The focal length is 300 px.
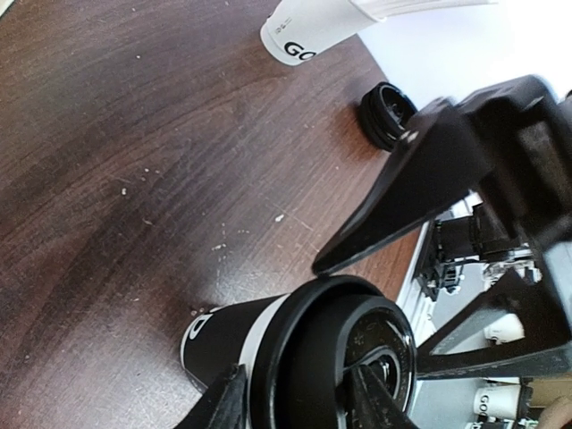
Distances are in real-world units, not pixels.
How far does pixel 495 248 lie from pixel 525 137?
34.4 centimetres

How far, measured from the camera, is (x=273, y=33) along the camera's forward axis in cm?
26.0

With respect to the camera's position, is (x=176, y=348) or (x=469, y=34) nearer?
(x=176, y=348)

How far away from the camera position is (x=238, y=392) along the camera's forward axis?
0.078 metres

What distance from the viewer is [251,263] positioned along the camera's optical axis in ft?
0.728

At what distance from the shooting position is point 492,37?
35.6 cm

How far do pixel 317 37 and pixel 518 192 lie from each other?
0.804ft

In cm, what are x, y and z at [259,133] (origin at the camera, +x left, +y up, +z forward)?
(3.0, 7.7, 25.1)

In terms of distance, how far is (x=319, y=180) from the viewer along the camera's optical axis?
29.0 centimetres

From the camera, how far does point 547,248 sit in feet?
0.219

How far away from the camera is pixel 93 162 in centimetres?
15.7

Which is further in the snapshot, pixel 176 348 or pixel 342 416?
pixel 176 348

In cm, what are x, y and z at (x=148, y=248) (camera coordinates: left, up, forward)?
(9.1, -1.6, 17.3)

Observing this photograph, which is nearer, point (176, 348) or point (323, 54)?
point (176, 348)

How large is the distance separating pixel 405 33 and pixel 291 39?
0.995 feet

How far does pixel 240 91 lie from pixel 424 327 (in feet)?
1.216

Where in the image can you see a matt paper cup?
(223, 335)

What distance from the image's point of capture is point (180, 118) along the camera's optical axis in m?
0.203
